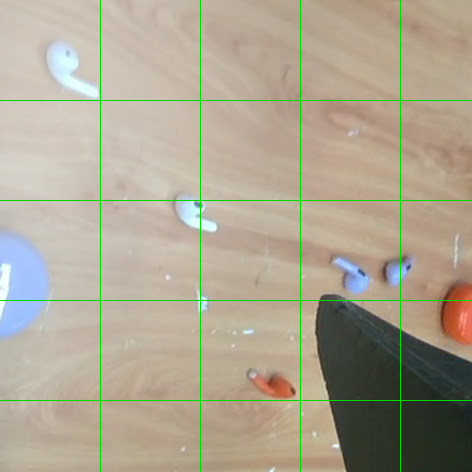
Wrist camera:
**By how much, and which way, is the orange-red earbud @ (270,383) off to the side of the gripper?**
74 millimeters to the right

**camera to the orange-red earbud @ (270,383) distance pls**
358 millimeters

